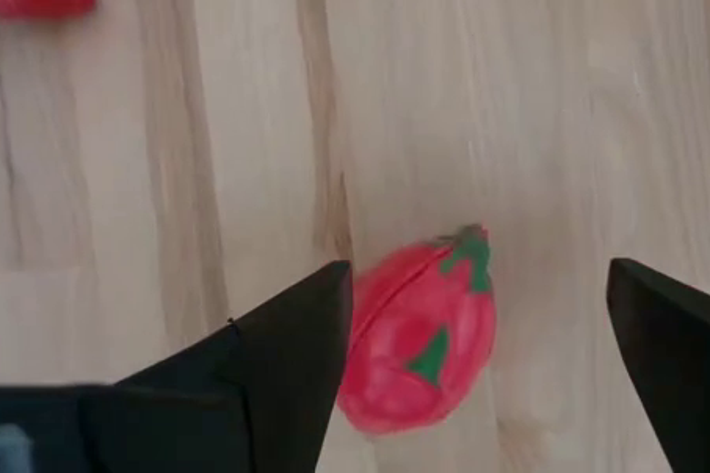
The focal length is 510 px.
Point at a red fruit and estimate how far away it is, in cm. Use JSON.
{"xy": [420, 332], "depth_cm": 14.3}
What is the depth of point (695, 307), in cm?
8.0
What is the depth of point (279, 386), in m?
0.07
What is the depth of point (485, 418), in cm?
19.0
